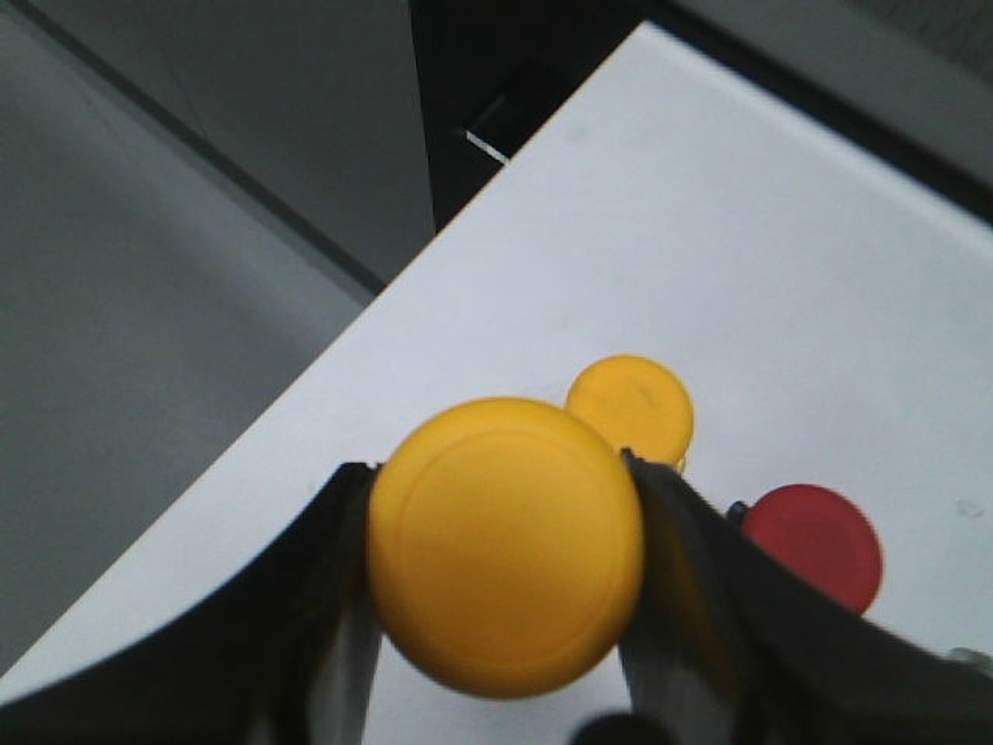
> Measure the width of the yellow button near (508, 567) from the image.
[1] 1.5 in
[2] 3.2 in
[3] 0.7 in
1
